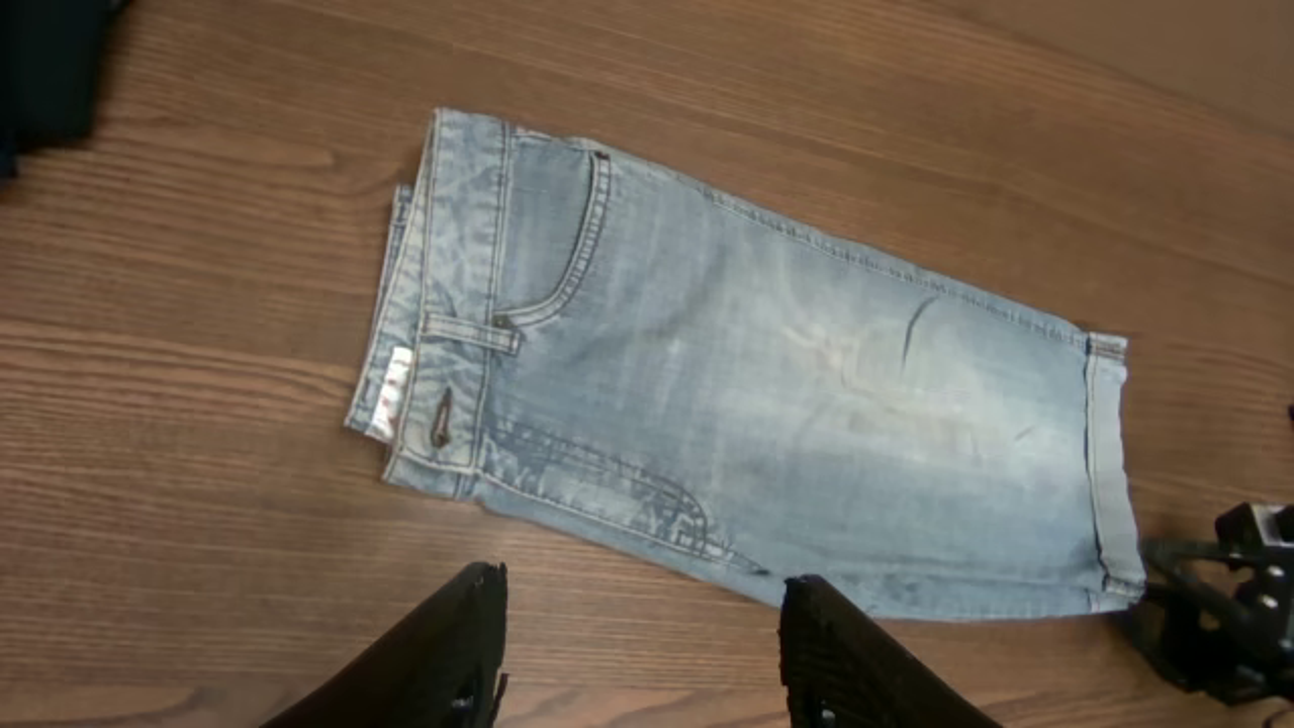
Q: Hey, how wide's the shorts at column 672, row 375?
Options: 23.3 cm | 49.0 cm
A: 23.3 cm
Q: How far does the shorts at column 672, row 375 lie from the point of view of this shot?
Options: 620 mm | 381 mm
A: 381 mm
